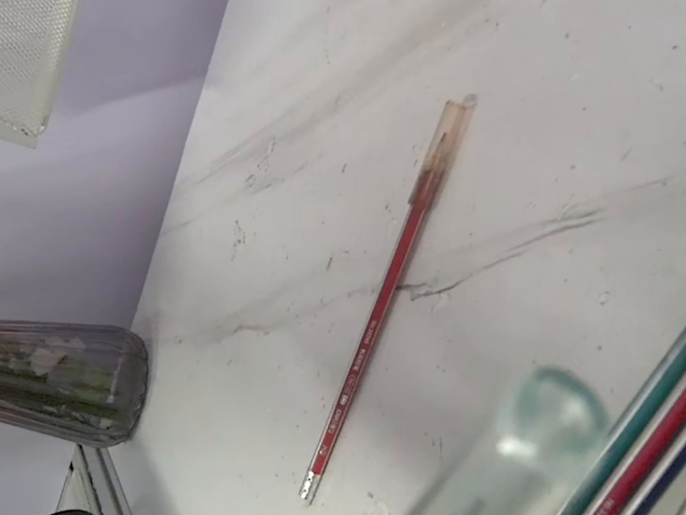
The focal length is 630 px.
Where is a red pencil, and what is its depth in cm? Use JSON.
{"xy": [458, 110], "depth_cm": 28.8}
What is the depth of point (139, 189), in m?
0.639
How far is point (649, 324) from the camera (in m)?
0.201
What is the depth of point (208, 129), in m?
0.559
